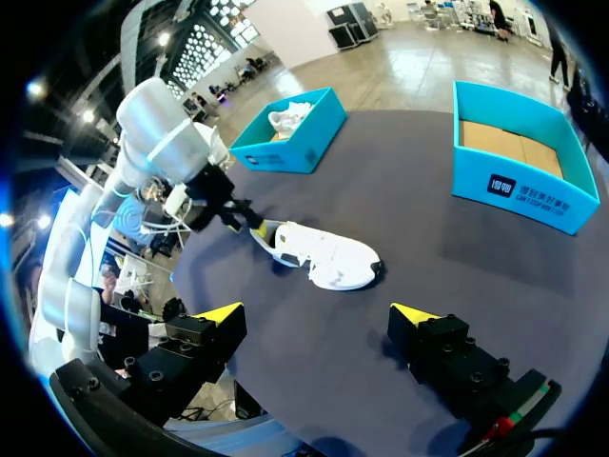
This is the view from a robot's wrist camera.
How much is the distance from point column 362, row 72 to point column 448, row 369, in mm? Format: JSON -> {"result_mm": 3785}
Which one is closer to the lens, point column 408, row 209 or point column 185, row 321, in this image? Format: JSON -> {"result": "point column 185, row 321"}
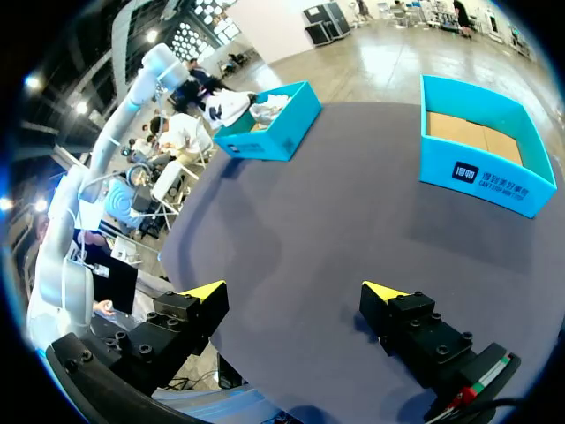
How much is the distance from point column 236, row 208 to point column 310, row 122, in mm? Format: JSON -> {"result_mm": 418}
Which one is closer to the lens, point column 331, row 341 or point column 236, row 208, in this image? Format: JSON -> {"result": "point column 331, row 341"}
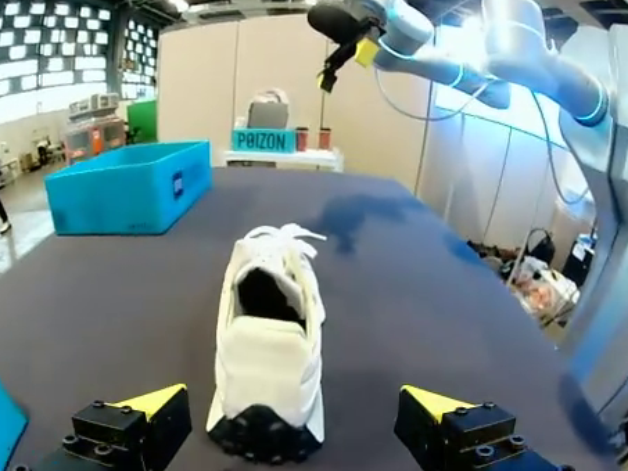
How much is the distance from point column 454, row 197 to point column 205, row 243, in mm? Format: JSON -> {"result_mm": 2353}
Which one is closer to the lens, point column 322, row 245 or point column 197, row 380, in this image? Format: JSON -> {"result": "point column 197, row 380"}
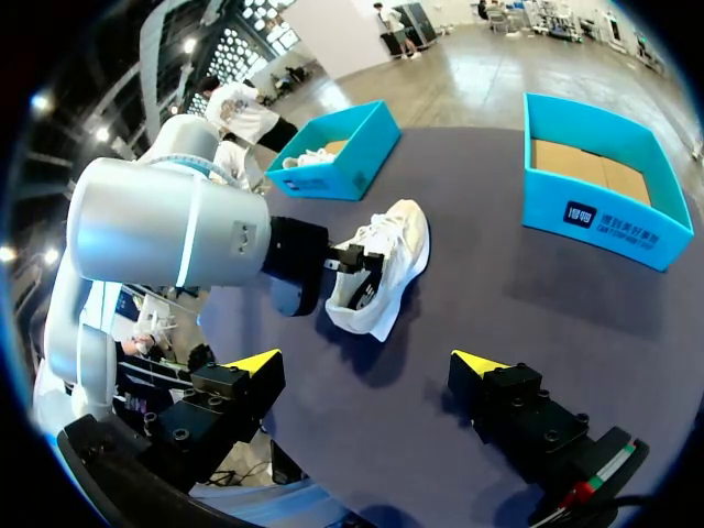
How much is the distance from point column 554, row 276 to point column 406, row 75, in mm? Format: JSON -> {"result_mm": 4243}
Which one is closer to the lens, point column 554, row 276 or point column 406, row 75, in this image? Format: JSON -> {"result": "point column 554, row 276"}
